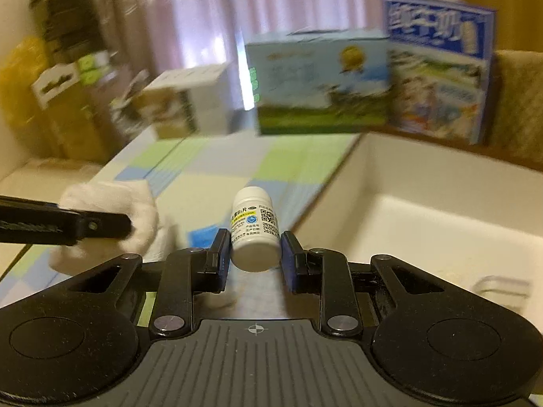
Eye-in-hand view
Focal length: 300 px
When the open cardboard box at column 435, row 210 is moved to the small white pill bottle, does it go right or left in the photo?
left

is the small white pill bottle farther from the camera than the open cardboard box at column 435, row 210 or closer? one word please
closer

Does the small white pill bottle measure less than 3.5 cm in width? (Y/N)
Y.

